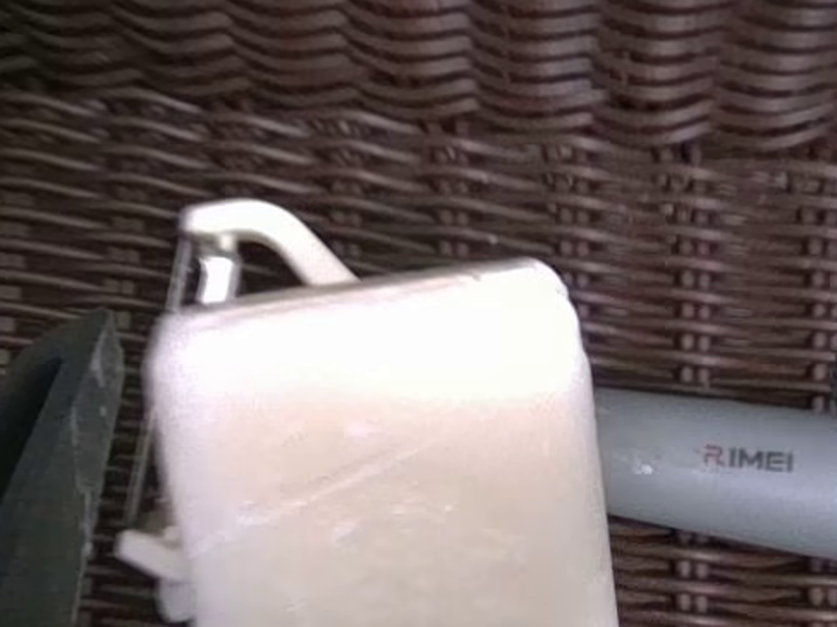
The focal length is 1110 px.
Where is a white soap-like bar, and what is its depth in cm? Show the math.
Location: (370, 406)
Edges: (194, 610), (607, 547)
Apparent size = sqrt((607 - 194)**2 + (610 - 547)**2) = 418 px
Real size ~ 6.0 cm
Distance = focal length * real size / apparent size = 1110 * 6.0 / 418 = 15.9 cm
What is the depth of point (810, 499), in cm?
17.8
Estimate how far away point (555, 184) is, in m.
0.215
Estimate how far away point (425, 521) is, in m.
0.158
